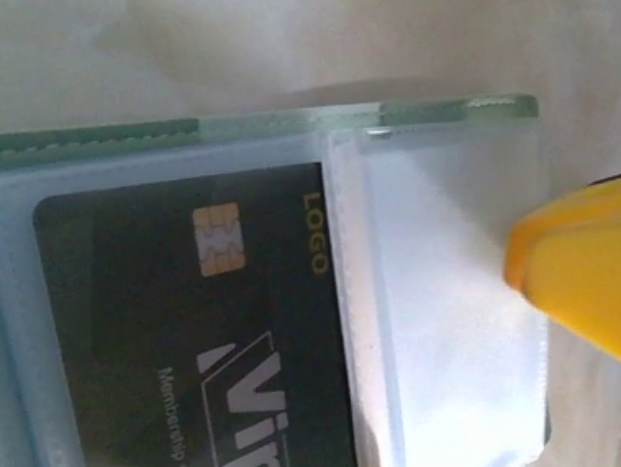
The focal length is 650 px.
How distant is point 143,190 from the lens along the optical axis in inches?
4.12

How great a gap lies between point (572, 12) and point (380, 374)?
0.140 meters

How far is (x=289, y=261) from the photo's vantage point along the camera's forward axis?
118 millimetres

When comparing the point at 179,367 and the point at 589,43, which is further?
the point at 589,43

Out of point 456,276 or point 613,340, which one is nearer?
point 613,340

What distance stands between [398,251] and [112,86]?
0.214 feet

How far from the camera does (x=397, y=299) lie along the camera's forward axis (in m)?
0.138

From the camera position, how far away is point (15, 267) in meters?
0.100

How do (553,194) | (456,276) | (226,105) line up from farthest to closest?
1. (553,194)
2. (456,276)
3. (226,105)

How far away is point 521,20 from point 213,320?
0.431 ft

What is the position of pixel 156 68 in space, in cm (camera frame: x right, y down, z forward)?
(-2.6, -2.8, 11.6)

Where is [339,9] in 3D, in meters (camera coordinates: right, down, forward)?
(0.007, -0.047, 0.141)

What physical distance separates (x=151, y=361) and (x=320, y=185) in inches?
1.75

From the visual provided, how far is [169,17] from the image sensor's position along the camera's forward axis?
0.117 metres

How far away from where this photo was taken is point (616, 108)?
0.225 meters

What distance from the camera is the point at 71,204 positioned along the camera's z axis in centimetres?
10.2

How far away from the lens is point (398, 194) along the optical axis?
0.142 metres

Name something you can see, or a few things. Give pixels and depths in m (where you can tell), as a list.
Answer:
- black VIP credit card (194, 331): 0.109 m
- upright clear sleeve (456, 299)
